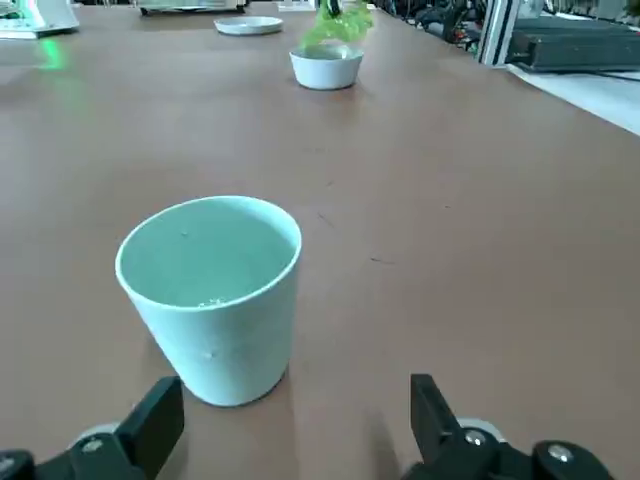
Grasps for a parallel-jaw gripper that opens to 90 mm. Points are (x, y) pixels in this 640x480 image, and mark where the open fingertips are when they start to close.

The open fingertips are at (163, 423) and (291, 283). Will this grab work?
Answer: No

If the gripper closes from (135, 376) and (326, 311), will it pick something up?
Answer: Yes

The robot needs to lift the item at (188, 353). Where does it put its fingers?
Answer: [[117, 314], [313, 270]]

